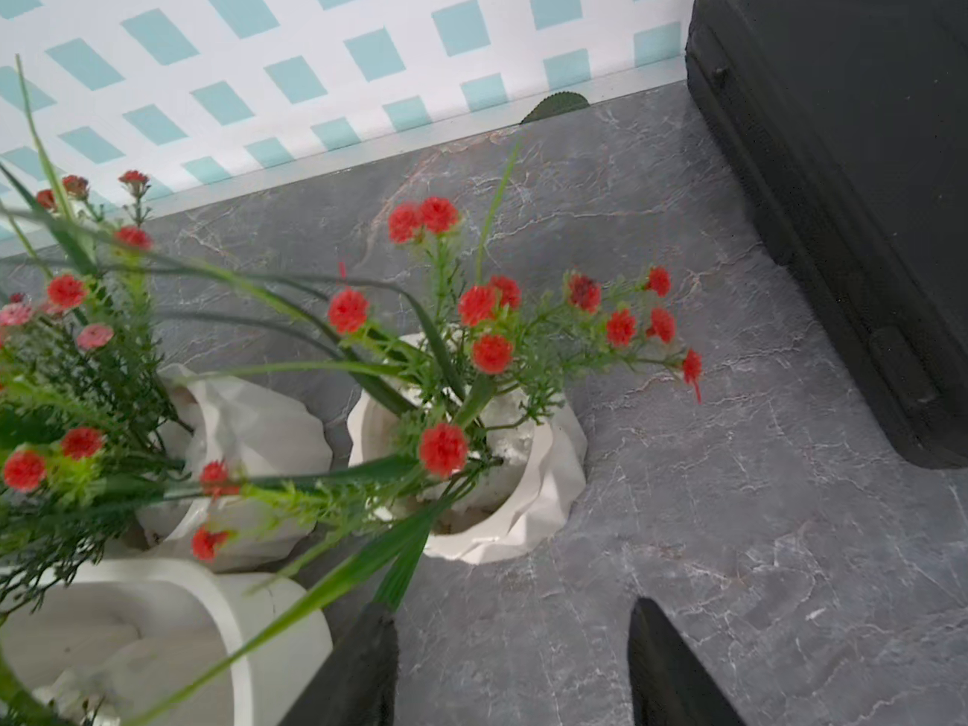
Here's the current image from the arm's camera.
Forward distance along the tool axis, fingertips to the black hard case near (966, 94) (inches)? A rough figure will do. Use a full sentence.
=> The along-axis distance from the fingertips to the black hard case near (966, 94) works out to 6 inches.
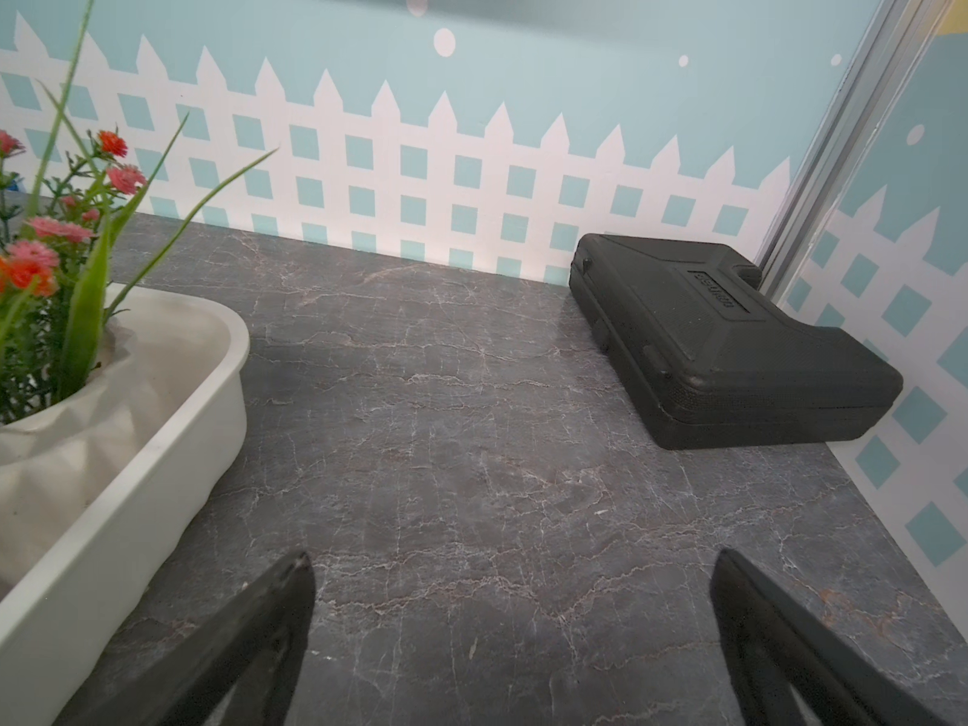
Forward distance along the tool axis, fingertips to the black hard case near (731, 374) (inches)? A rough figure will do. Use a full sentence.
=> The along-axis distance from the fingertips to the black hard case near (731, 374) works out to 7 inches.
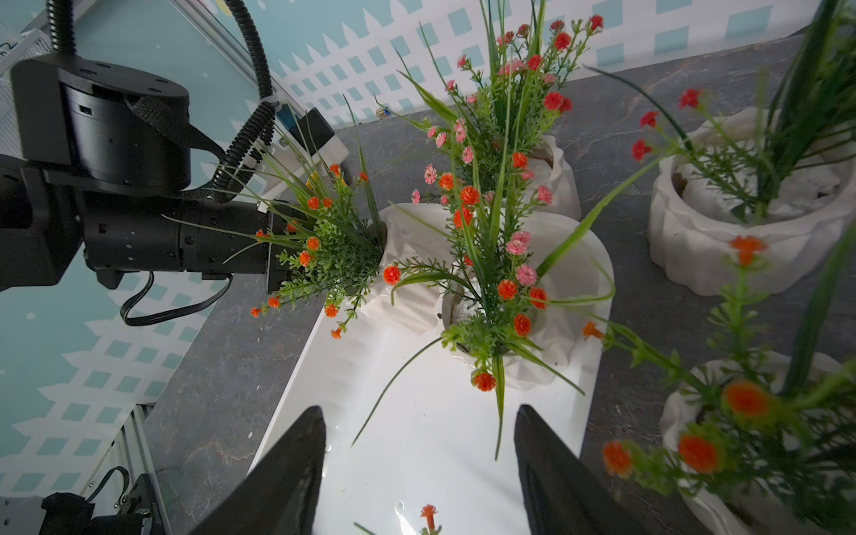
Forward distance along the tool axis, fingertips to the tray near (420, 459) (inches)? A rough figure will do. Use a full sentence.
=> The along-axis distance from the fingertips to the tray near (420, 459) works out to 4 inches.
